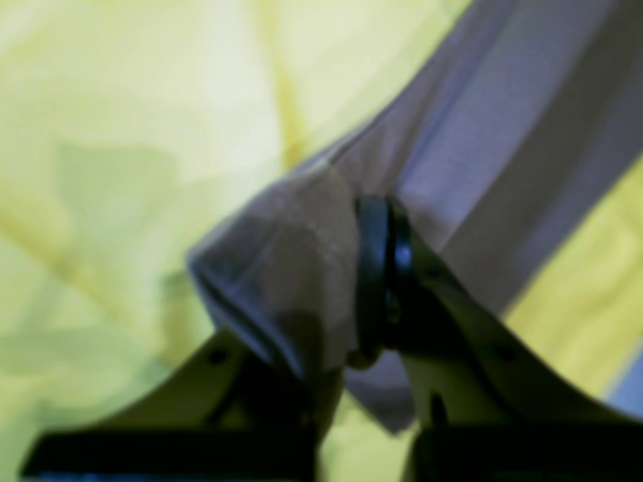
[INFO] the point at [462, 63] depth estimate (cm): 18.2
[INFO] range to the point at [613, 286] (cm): 22.5
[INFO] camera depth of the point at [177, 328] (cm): 17.9
